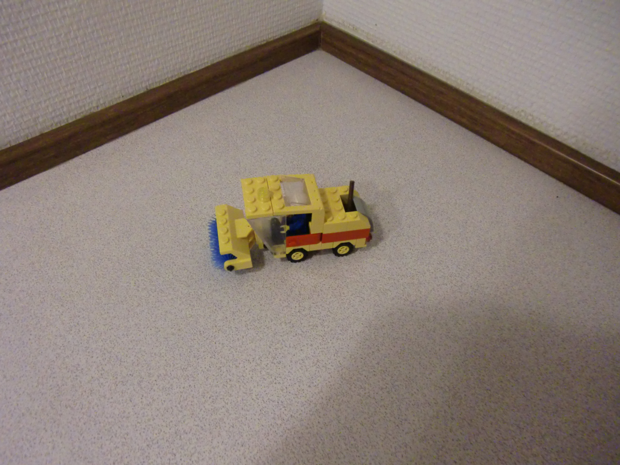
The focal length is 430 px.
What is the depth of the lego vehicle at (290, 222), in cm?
28.4
